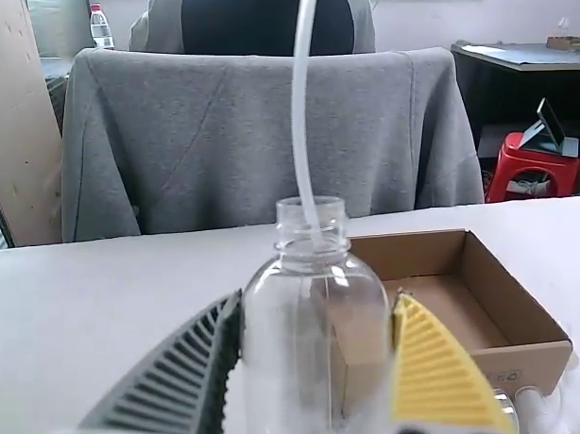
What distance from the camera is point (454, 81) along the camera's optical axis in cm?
49.3

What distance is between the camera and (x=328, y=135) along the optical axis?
20.15 inches

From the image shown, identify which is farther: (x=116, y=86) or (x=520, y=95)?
(x=520, y=95)

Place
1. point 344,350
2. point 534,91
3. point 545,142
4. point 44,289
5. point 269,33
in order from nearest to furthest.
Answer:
point 344,350 → point 44,289 → point 269,33 → point 545,142 → point 534,91

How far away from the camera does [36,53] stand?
3.587ft

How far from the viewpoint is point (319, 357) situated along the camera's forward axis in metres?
0.113

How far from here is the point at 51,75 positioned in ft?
4.051

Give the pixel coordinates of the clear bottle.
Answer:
(314, 320)

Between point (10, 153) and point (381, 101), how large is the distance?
0.878m

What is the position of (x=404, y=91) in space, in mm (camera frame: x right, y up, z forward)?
(132, 144, 490)

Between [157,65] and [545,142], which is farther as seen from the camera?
[545,142]

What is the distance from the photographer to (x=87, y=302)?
1.397 ft

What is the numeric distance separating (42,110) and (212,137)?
2.782ft

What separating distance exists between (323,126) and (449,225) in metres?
0.195

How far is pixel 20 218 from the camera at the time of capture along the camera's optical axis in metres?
1.009

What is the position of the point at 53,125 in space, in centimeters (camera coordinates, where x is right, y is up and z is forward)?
(-66.6, 25.9, 120.7)

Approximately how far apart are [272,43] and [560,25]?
5.956 feet

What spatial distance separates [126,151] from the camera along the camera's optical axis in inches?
21.49
